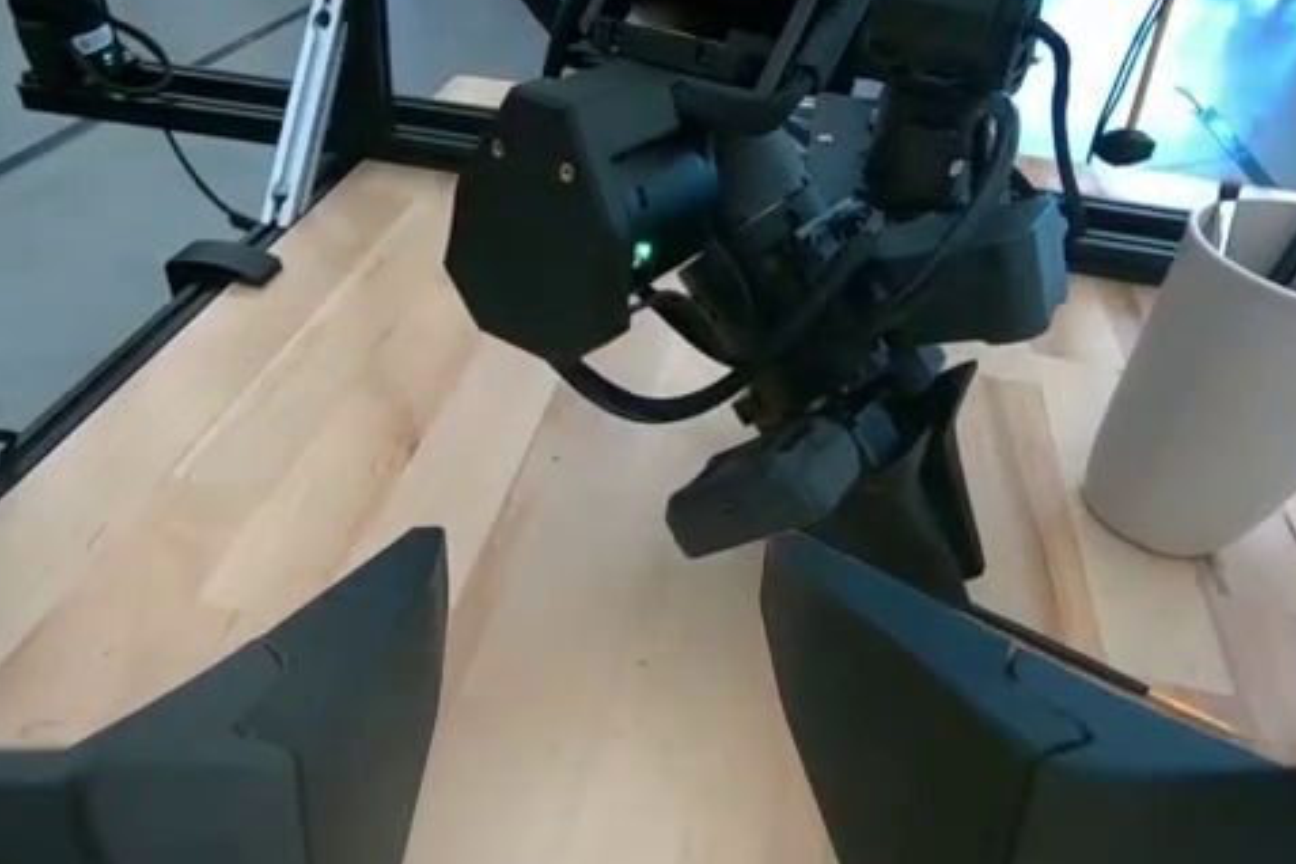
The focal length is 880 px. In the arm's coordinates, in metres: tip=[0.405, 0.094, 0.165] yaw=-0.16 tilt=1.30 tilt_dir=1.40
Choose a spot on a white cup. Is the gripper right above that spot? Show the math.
White cup: pixel (1264, 376)
Going straight down, the gripper lands: below the image
Error right in the image ~ 0.234 m
Error up in the image ~ 0.174 m
Image right, in the arm's axes = (cos(yaw), sin(yaw)) = (cos(-0.16), sin(-0.16)) = (0.987, -0.159)
Image up, in the arm's axes = (-sin(yaw), cos(yaw)) = (0.159, 0.987)
Move = error right * image right + error up * image up = 0.234 * (0.987, -0.159) + 0.174 * (0.159, 0.987) = (0.259, 0.135) m
New position = tip + move = (0.405, 0.094) + (0.259, 0.135) = (0.664, 0.229) m
Distance to move = sqrt(0.259**2 + 0.135**2) = 0.292 m
Lined up (within 0.02 m)? 0.292 >= 0.02, so no
